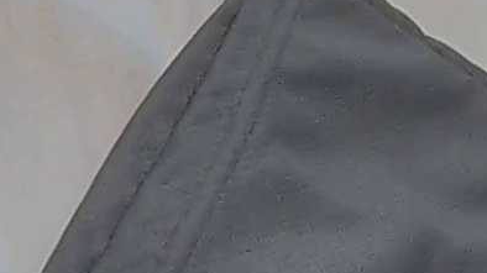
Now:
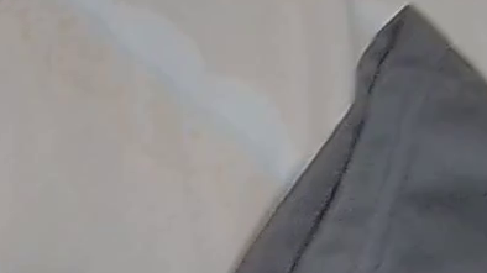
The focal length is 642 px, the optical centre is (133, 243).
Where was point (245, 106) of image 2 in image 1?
[124, 10]
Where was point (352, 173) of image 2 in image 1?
[227, 60]
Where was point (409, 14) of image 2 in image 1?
out of view
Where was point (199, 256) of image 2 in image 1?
[82, 136]
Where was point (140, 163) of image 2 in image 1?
[25, 61]
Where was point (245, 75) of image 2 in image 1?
out of view
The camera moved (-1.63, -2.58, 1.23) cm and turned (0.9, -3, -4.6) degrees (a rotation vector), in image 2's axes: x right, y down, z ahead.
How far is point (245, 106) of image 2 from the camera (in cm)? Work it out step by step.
In image 1: (124, 10)
Lens distortion: too large to triangulate
Depth by eye ~ 15.5 cm
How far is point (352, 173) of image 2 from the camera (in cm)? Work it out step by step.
In image 1: (227, 60)
Lens distortion: too large to triangulate
Depth by eye ~ 15.0 cm
